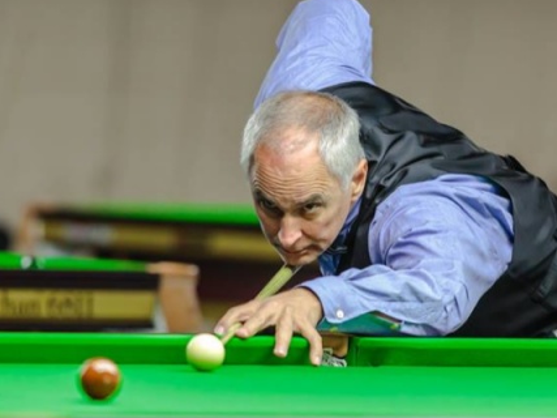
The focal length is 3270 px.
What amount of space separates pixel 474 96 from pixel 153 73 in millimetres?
1835

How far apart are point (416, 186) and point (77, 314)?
2.87 meters

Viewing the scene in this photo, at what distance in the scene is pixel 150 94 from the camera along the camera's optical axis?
17.8 metres

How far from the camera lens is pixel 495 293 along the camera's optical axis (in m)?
5.61

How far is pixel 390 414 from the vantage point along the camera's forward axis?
371cm

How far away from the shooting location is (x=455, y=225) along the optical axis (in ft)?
17.1

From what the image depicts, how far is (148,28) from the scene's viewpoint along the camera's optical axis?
17.8m

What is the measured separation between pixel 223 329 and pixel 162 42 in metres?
13.2

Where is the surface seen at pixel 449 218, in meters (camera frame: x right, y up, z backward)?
(0.27, -0.02, -5.21)

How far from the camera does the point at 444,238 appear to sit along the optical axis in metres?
5.09

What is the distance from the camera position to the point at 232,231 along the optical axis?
11.0 meters

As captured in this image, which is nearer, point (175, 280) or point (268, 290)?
point (268, 290)

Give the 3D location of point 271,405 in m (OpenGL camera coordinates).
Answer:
(-0.01, -0.23, -3.84)

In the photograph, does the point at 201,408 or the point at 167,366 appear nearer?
the point at 201,408

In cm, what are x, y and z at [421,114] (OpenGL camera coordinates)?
(27, 18, -616)

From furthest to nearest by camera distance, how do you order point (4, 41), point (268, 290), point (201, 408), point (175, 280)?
point (4, 41) > point (175, 280) > point (268, 290) > point (201, 408)

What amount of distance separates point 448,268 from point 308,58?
162 cm

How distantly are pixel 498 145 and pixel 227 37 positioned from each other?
165 cm

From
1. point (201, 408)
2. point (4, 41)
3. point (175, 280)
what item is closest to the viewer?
point (201, 408)

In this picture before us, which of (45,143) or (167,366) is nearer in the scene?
(167,366)

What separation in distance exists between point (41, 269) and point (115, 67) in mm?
9554

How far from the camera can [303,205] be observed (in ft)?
17.2

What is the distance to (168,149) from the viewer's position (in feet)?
58.8
